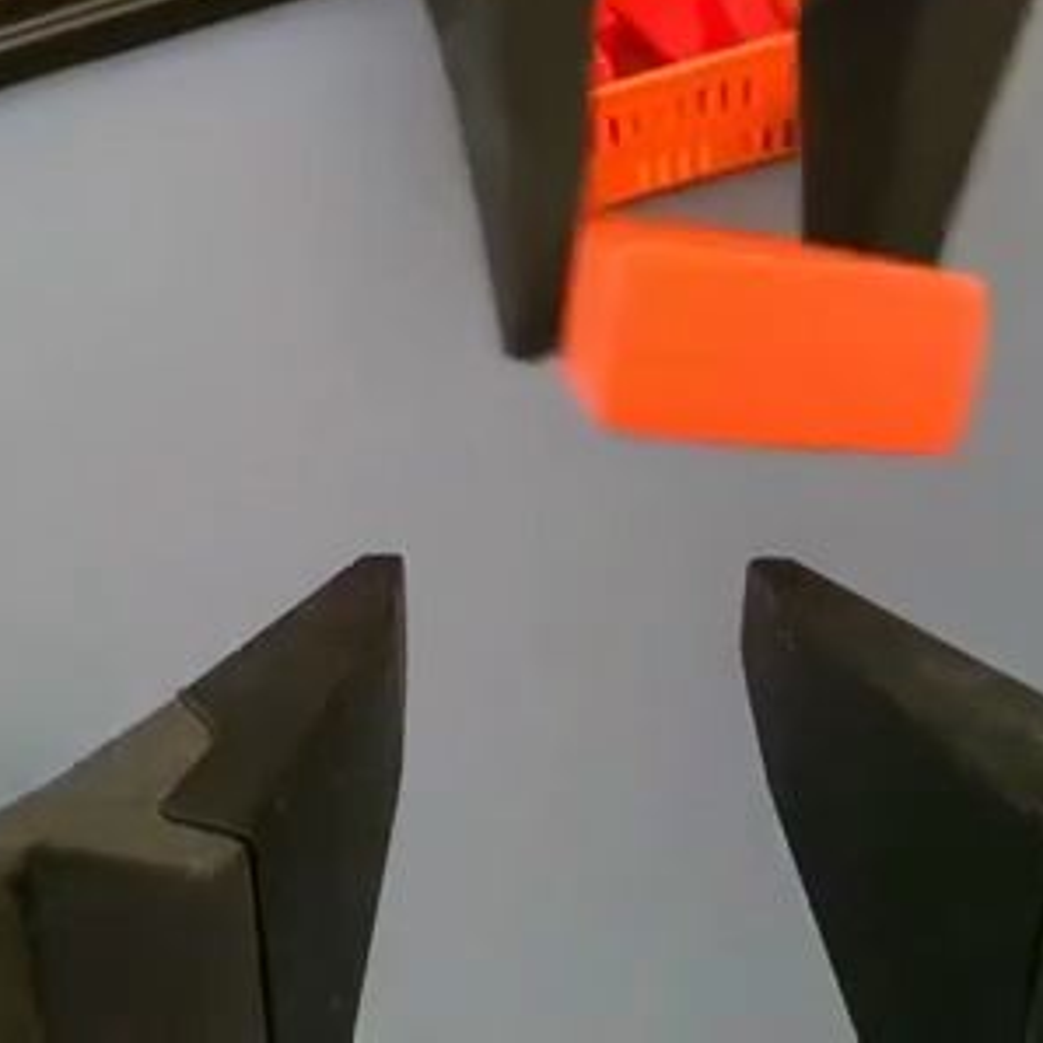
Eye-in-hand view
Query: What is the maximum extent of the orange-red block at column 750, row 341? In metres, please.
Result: 0.034 m
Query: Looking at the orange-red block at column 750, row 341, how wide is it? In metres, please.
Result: 0.017 m
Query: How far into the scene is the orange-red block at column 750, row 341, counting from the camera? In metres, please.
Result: 0.094 m
